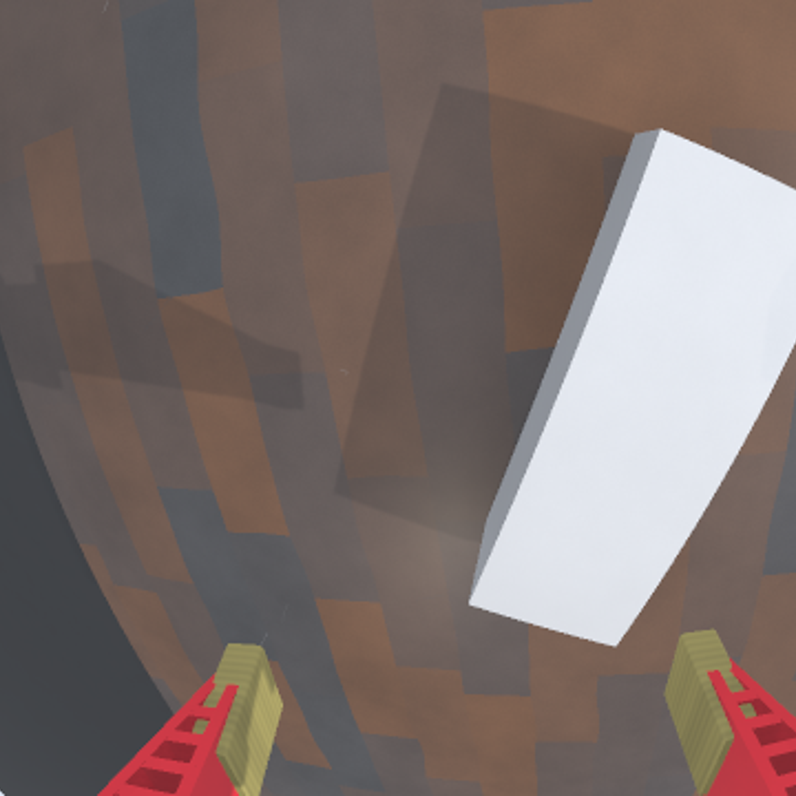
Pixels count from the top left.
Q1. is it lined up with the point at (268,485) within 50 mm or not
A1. no

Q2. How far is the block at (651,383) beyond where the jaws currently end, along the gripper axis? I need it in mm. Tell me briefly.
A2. Estimated 51 mm.

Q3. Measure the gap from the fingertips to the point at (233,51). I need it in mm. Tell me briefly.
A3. My estimate: 203 mm.

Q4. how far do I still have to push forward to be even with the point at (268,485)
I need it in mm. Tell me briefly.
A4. 125 mm in the pointing direction.

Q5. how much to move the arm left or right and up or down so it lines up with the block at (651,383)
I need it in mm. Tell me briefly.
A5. Adjust 46 mm to the right and 47 mm up.

